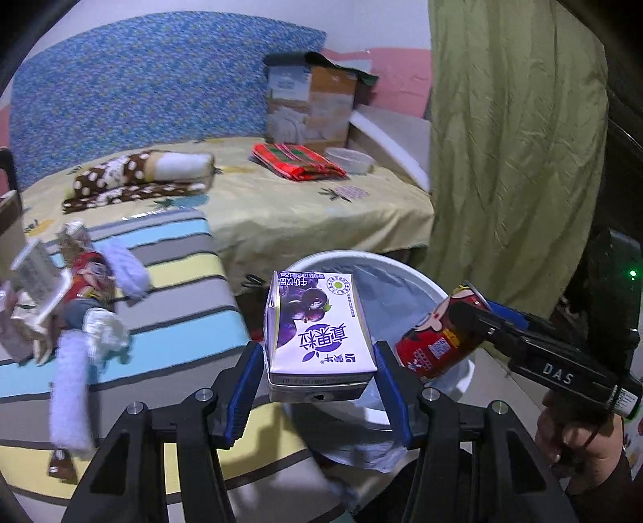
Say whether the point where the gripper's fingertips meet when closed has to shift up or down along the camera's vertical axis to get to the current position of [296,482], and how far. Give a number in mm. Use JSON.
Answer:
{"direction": "down", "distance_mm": 99}

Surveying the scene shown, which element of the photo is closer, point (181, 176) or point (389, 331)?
point (389, 331)

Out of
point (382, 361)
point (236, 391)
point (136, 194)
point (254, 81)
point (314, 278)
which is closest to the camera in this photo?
point (236, 391)

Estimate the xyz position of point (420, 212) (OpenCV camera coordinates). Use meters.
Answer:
(0.363, -0.252, 0.811)

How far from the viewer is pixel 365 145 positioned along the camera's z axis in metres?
1.138

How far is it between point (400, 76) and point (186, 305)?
1370 mm

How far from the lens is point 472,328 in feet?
0.464

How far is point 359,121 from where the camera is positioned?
1.095 metres

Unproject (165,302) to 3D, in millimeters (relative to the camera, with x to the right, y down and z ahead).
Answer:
(-157, 20, 220)

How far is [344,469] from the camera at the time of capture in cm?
51.2

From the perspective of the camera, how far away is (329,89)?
0.904 metres

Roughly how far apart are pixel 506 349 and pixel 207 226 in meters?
0.390

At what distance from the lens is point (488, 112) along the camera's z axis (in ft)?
1.938

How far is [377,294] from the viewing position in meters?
0.364

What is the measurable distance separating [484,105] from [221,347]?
1073 mm

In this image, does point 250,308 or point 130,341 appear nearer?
point 130,341

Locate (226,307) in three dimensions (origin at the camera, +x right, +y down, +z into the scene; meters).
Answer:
(-0.093, 0.024, 0.235)

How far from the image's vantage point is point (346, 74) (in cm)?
87.6

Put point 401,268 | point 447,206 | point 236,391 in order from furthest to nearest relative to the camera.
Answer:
point 447,206 > point 401,268 > point 236,391

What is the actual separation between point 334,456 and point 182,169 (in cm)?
70.3

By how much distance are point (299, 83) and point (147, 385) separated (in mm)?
1225

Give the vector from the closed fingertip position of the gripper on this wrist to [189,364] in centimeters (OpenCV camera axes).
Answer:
(-10.7, 3.3, 4.7)

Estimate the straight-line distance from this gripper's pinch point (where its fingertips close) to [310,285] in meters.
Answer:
0.035

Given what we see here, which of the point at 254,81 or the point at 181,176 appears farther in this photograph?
the point at 254,81

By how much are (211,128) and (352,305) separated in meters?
1.418

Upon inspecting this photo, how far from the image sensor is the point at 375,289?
1.187ft

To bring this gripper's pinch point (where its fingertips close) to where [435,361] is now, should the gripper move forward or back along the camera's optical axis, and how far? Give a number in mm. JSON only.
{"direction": "forward", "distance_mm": 44}
